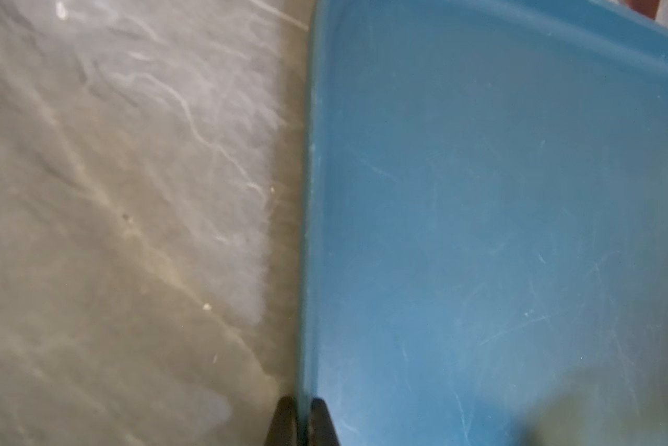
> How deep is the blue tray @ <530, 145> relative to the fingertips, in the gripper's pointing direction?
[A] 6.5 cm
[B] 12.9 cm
A
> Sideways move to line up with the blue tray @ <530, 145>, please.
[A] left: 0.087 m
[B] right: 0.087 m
B
